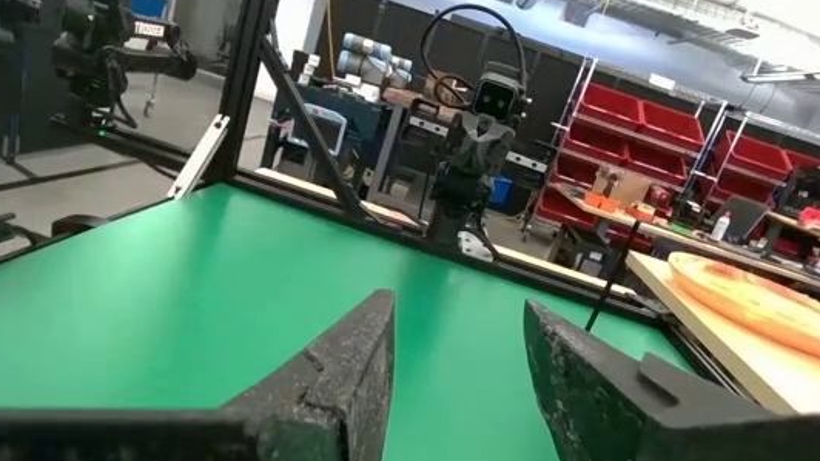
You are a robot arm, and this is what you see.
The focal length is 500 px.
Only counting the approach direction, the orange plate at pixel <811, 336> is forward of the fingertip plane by 18.9 centimeters.
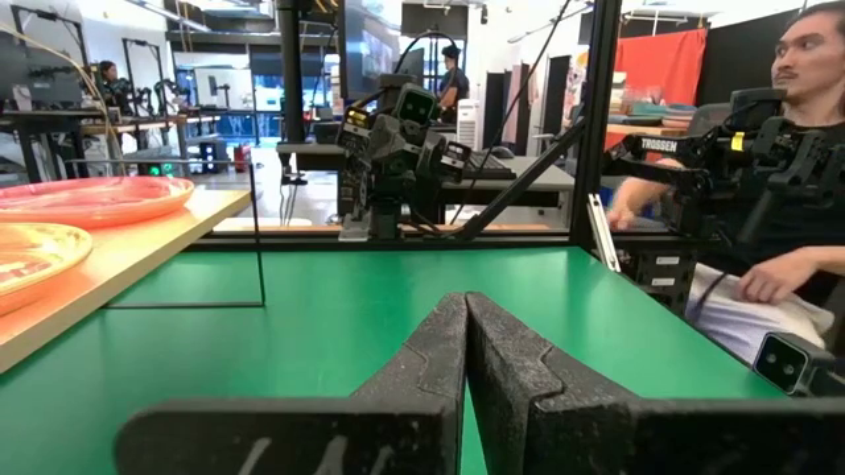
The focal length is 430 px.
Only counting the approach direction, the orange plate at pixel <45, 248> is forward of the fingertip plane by 13.7 centimeters.
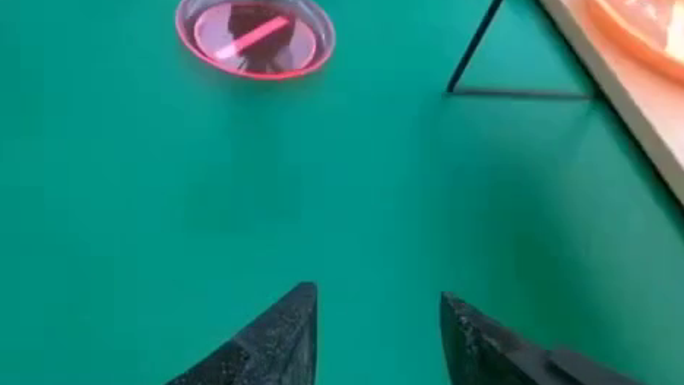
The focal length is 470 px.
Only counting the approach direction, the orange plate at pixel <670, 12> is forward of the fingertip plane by 26.4 centimeters.
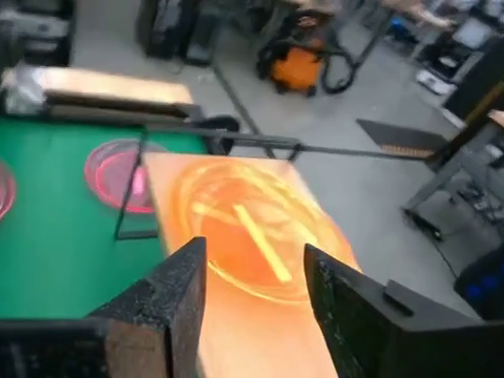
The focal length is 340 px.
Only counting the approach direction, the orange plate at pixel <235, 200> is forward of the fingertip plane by 20.5 centimeters.
